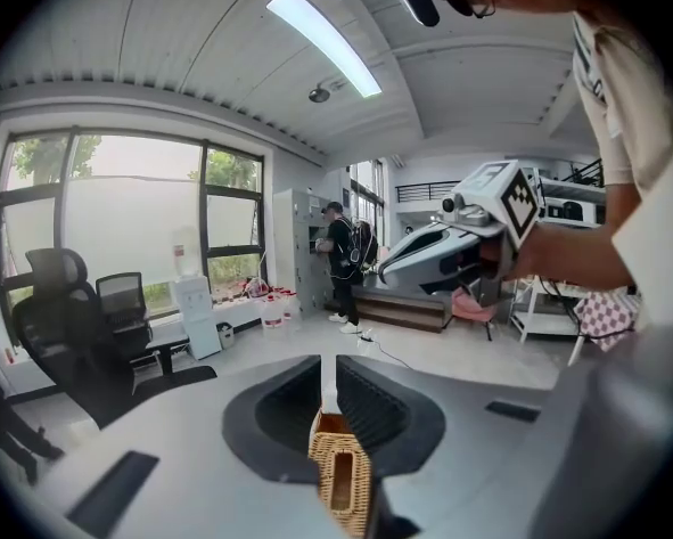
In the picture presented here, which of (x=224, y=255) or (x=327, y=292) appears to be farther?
(x=327, y=292)

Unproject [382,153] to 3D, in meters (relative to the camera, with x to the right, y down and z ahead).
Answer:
(0.753, -1.884, 2.417)

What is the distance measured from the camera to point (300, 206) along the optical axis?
222.2 centimetres

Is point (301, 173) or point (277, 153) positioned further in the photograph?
point (301, 173)

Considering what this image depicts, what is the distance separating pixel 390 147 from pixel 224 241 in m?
2.859

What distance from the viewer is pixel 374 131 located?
2200 mm

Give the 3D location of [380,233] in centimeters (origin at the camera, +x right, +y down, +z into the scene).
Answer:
(177.1, -144.8, 661.1)

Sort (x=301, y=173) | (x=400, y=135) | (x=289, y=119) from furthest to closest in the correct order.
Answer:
(x=301, y=173) → (x=400, y=135) → (x=289, y=119)

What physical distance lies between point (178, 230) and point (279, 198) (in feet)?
4.526

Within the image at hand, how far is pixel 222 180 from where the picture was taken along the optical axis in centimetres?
191.7

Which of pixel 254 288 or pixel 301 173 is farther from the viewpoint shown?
pixel 301 173

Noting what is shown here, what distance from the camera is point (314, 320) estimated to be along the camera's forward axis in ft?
7.954

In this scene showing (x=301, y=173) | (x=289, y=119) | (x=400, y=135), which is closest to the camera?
(x=289, y=119)

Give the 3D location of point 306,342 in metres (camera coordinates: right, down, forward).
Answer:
(-0.341, 0.854, 1.884)

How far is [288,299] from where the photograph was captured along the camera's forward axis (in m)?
2.093

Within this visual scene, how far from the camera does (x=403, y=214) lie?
23.997ft

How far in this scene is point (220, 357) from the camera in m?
1.474

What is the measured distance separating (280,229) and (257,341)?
150.6 cm

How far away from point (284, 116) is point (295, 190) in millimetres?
1078

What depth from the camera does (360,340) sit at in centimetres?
191.6

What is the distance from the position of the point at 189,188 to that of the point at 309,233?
1729 mm

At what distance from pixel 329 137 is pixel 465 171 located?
20.367ft

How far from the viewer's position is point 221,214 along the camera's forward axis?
1987mm
